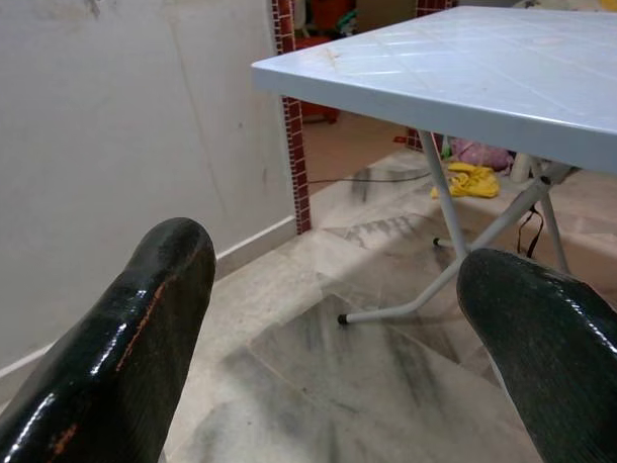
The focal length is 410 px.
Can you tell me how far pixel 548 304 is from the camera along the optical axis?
0.241ft

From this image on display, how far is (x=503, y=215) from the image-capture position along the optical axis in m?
0.793

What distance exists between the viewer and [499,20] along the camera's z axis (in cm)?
95.5

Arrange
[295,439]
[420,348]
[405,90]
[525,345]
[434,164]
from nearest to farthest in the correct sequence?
[525,345] → [405,90] → [434,164] → [295,439] → [420,348]

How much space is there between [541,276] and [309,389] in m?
1.009

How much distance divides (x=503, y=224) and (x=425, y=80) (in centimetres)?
35.6

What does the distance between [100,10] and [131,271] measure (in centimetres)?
104.4

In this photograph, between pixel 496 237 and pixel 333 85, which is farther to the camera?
pixel 496 237

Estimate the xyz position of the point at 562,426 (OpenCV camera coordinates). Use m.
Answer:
(0.043, 0.033, 0.069)

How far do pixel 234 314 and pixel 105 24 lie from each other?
809 millimetres

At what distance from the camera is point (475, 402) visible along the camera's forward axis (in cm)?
94.2

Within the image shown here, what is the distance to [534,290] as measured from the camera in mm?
78

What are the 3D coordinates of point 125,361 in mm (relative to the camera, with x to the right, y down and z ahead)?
(-27, 19, 60)

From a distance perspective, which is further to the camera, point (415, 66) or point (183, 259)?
point (415, 66)

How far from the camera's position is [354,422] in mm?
934

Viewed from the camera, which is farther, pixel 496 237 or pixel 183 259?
pixel 496 237

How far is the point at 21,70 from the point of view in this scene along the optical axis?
85.4 cm

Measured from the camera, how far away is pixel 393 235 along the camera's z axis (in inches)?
59.17

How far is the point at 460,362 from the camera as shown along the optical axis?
103.4 centimetres

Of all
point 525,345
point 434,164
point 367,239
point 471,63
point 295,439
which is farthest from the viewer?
point 367,239

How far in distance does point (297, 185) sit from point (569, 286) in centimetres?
138.9

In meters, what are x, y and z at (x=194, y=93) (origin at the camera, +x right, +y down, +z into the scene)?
(-0.302, -0.367, 1.101)

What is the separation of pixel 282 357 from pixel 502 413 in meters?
0.540
